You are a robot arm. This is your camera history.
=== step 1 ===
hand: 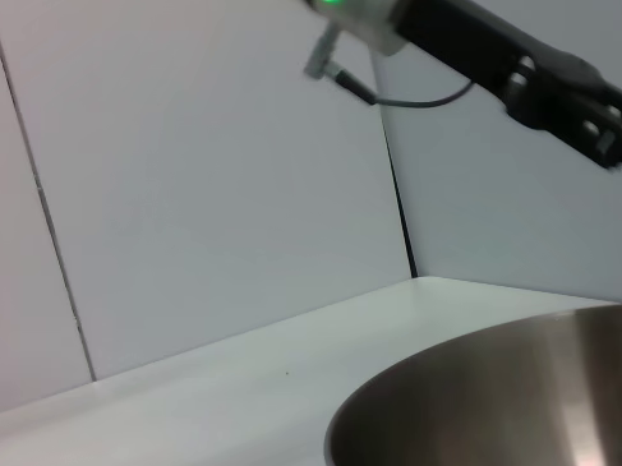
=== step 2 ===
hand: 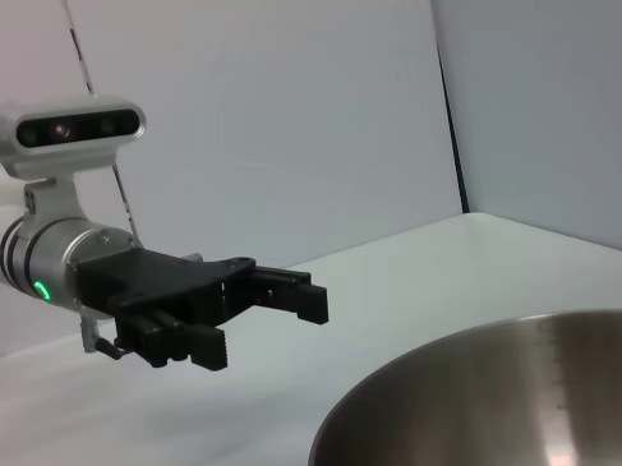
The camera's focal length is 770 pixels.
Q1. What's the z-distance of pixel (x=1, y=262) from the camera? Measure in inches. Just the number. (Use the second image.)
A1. 19.0

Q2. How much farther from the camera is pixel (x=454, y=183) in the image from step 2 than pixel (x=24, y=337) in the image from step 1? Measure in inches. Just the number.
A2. 7.6

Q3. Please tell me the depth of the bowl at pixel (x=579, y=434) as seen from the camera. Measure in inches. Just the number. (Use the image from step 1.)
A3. 14.4

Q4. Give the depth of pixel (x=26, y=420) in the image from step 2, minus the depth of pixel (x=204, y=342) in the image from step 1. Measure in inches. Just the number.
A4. -8.9

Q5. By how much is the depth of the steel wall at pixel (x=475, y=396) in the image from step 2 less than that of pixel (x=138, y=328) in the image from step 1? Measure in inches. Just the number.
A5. 18.1

